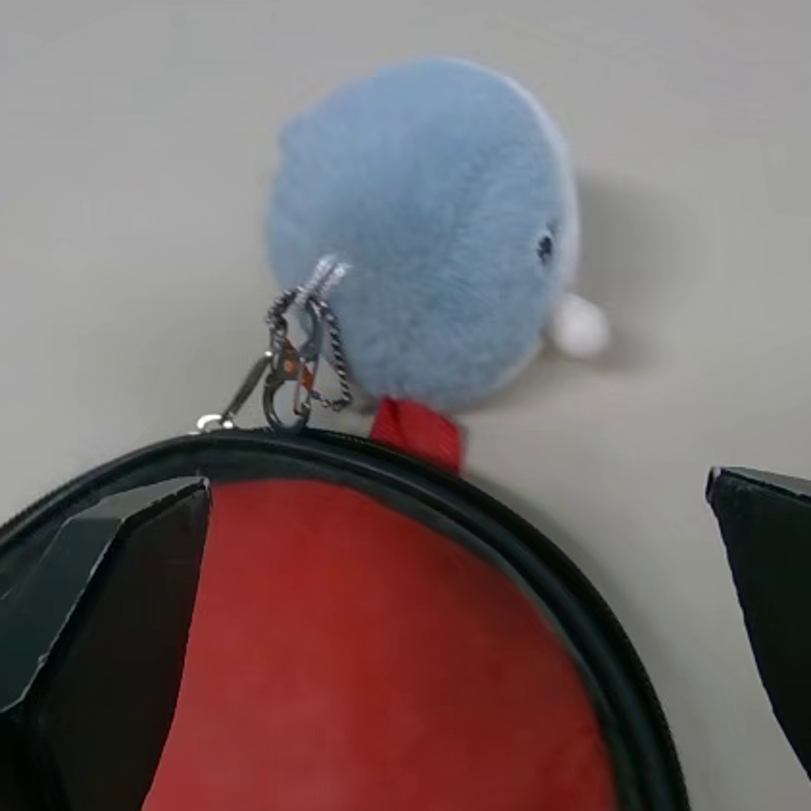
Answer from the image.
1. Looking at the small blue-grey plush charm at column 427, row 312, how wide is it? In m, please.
~0.063 m.
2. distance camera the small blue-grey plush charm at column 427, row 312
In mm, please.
~169 mm.
